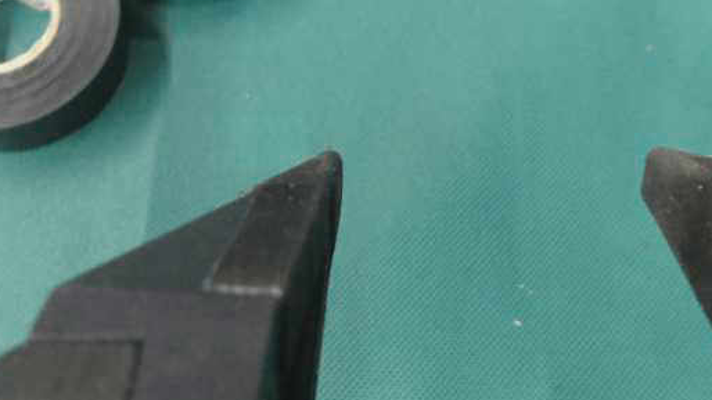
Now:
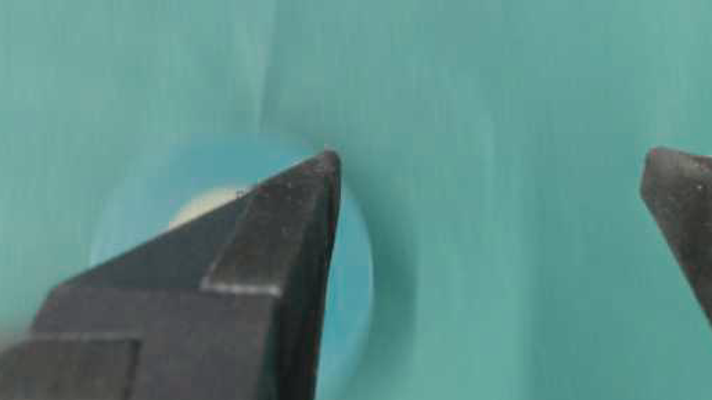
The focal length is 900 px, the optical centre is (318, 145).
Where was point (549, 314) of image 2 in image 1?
out of view
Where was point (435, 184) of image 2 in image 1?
out of view
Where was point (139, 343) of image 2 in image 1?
on the gripper
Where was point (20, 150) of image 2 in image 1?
out of view
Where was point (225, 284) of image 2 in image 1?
on the gripper
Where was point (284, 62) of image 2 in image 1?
out of view
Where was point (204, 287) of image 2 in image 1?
on the gripper
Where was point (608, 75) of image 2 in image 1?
out of view
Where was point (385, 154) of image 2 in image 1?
out of view
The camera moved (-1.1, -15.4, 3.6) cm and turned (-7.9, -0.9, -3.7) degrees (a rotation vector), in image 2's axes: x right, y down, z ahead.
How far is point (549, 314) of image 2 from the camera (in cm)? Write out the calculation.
In image 1: out of view, so can't triangulate
Estimated depth: about 24.4 cm
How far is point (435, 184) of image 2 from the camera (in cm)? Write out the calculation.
In image 1: out of view, so can't triangulate
Estimated depth: about 25.1 cm
